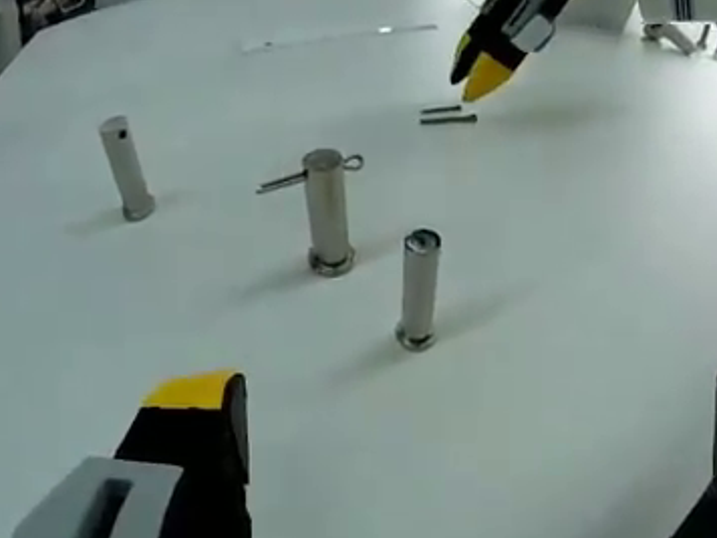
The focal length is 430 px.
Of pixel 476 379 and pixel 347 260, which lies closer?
pixel 476 379

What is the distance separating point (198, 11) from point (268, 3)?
0.136m

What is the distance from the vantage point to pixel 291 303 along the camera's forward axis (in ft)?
0.715

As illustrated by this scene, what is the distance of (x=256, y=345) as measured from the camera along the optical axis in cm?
20.1

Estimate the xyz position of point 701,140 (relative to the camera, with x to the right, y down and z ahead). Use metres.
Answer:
(0.373, -0.132, 0.339)

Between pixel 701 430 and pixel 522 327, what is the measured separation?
0.110 meters

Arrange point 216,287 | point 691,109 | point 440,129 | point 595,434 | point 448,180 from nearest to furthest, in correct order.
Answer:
1. point 595,434
2. point 216,287
3. point 448,180
4. point 440,129
5. point 691,109

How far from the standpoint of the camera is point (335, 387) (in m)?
0.186

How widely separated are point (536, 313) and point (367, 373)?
93 mm

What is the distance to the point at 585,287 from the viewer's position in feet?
0.709

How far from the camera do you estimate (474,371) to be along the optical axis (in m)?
0.188

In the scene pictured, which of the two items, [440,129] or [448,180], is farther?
[440,129]

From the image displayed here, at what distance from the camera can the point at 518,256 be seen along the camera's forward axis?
0.769 ft

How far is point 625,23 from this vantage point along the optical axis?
0.641 m

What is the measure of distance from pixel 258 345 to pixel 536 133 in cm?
28.6

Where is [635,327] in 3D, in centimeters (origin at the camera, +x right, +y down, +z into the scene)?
(14.6, 3.8, 19.4)

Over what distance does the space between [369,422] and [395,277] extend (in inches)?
3.28

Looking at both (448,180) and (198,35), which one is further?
(198,35)

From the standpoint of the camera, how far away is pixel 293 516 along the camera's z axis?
0.147 metres

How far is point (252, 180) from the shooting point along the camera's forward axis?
0.287 meters

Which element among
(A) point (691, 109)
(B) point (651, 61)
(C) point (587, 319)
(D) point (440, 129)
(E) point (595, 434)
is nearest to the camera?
(E) point (595, 434)

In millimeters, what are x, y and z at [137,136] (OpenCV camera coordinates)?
(-206, -105, 335)

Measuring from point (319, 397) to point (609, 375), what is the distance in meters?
0.136
